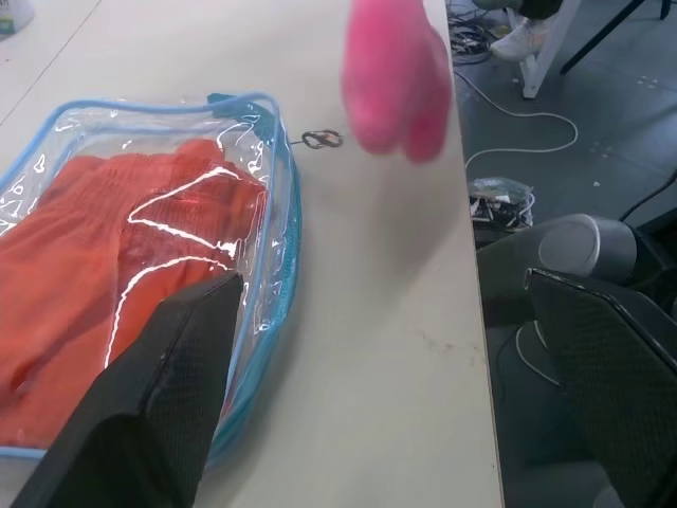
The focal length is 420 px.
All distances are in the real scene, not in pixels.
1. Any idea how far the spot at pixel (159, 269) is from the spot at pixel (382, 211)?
150 mm
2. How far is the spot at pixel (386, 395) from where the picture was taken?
226 mm
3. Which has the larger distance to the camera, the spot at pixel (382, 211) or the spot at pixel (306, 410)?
the spot at pixel (382, 211)
